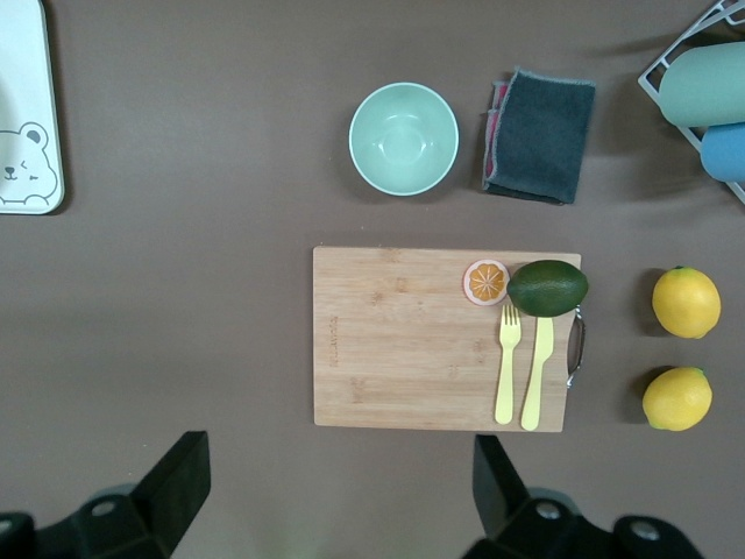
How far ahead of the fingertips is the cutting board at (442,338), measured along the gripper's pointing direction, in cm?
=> 40.3
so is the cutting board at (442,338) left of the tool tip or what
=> No.
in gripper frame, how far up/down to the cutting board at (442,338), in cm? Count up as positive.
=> -5.9
